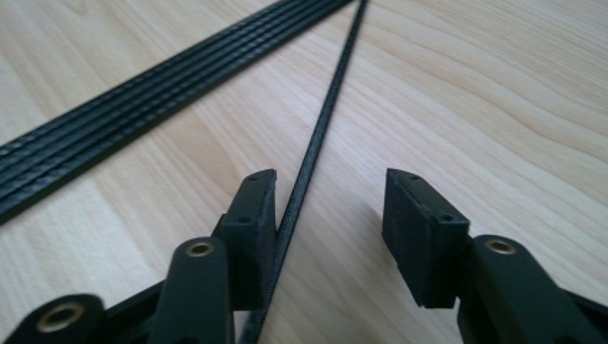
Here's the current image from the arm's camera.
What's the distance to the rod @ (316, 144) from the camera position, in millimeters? 126 mm.
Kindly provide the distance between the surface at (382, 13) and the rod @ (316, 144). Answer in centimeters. 9.1 cm.
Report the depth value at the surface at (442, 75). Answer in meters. 0.144 m.
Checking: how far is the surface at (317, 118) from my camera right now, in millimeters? 132 mm.
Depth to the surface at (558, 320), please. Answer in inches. 1.9 in.
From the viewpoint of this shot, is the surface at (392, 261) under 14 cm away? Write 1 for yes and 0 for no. 1
